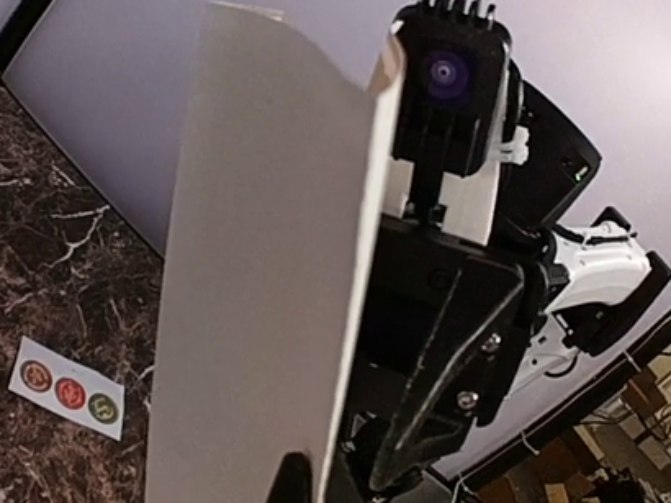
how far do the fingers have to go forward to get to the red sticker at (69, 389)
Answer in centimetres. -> 27.6
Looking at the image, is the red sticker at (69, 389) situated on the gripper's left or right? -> left
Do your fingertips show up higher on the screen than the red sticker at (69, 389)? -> no
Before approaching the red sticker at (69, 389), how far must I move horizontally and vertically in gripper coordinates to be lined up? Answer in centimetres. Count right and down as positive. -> [-21.6, 27.9]
